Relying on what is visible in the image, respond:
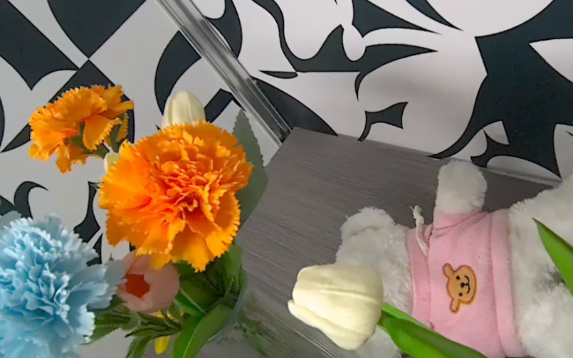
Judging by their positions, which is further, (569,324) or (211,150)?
(569,324)

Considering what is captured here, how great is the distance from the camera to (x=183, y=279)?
334mm

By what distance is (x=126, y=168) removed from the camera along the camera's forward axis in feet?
0.835

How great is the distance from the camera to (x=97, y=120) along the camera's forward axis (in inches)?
15.60

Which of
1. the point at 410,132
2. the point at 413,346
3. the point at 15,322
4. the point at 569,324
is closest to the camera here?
the point at 15,322

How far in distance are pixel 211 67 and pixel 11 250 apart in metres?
0.615

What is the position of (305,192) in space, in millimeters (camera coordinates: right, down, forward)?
(35, 20, 743)

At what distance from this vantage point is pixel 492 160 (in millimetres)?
560

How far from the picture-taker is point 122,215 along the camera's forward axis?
0.252m

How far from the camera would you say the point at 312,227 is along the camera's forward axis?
0.688 m

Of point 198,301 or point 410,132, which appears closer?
point 198,301

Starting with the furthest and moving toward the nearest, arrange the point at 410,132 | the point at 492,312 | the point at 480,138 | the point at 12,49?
1. the point at 12,49
2. the point at 410,132
3. the point at 480,138
4. the point at 492,312

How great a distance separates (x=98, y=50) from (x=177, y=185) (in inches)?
21.92

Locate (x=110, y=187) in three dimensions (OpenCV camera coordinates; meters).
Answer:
(-0.083, 0.004, 0.256)

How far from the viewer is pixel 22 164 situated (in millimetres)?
720

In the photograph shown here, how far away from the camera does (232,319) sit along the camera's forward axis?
37.9cm

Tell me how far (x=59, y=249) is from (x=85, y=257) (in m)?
0.011

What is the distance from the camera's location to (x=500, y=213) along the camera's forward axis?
1.336 ft

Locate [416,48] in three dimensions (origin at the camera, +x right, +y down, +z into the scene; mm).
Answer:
(145, -134, 510)

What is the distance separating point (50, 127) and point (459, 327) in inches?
13.83

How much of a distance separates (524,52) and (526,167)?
0.165m

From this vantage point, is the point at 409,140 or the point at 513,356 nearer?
the point at 513,356

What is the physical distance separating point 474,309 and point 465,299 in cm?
1.1
